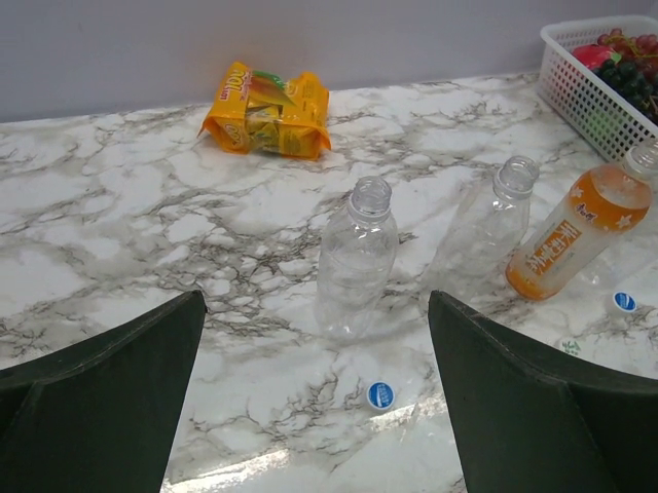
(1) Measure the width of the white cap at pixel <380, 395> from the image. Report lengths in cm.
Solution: 3
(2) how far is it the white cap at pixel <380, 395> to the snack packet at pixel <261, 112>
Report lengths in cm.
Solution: 40
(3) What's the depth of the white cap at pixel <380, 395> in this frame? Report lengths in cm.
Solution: 40
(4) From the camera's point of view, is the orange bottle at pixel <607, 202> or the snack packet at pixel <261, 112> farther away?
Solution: snack packet
